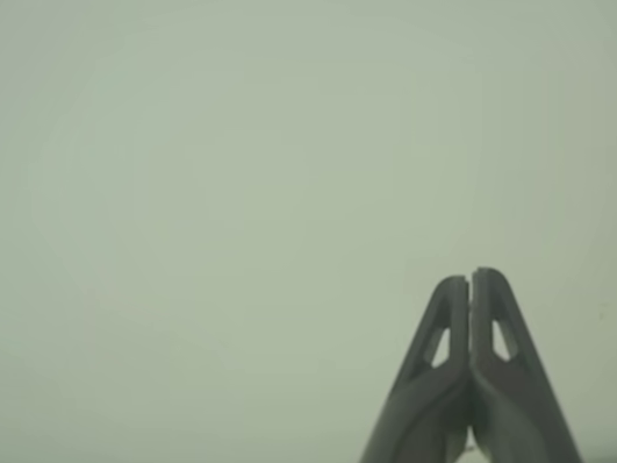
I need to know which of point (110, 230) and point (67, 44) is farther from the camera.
Point (110, 230).
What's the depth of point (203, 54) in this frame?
About 71.3 cm.
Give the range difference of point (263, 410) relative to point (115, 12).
About 29.2 cm.
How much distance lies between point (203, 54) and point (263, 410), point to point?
About 57.4 cm.
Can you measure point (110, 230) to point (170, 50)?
About 26.5 cm.
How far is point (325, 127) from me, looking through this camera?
About 74.1 cm.
